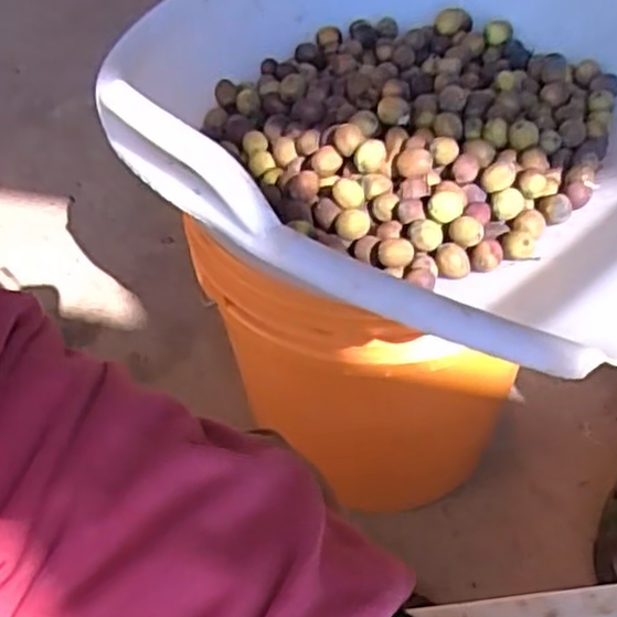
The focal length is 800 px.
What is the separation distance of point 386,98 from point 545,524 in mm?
474

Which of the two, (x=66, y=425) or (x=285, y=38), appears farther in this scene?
(x=285, y=38)

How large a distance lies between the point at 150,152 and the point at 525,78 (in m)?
0.31

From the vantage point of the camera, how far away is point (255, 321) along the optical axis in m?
0.58

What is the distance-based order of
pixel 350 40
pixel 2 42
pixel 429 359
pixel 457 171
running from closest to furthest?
pixel 457 171
pixel 429 359
pixel 350 40
pixel 2 42

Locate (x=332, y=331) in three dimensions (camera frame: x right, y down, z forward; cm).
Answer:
(1.7, 1.7, 54.8)

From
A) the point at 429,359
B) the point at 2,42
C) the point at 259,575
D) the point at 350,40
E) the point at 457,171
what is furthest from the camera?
the point at 2,42

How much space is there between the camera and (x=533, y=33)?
64.1 centimetres

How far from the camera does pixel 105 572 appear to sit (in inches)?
9.03

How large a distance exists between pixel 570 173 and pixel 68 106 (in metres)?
1.00

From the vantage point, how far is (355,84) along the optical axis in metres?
0.61

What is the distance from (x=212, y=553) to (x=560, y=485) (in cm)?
65.8

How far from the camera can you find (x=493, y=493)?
82.1 centimetres

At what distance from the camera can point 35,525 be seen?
23.6cm

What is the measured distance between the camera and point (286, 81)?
62.0cm

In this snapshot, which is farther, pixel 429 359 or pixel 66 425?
pixel 429 359

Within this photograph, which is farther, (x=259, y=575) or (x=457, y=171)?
(x=457, y=171)

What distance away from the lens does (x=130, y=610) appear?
22.7cm

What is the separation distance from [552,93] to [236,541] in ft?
1.51

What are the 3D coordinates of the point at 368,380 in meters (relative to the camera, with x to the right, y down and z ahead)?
(0.044, 0.053, 0.578)

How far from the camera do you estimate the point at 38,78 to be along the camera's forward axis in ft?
4.52

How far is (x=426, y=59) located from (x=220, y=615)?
20.50 inches

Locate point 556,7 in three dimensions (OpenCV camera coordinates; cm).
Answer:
(19.2, -23.2, 62.4)
